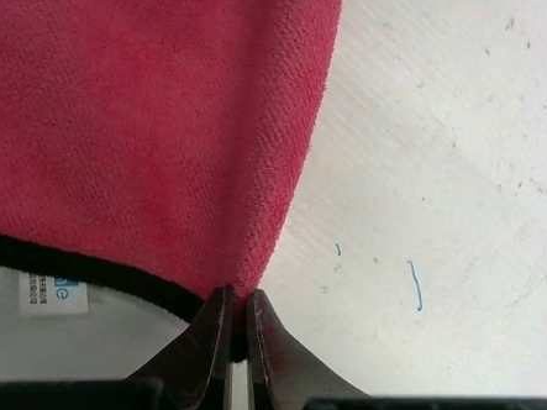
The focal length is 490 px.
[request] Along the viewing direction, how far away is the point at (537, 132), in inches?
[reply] 9.9
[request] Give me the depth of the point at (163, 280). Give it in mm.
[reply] 167
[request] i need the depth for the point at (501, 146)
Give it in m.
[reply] 0.243
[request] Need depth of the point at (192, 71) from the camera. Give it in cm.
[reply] 17.2
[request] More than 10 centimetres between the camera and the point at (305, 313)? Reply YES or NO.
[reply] YES
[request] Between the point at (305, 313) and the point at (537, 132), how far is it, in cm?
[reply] 15.3
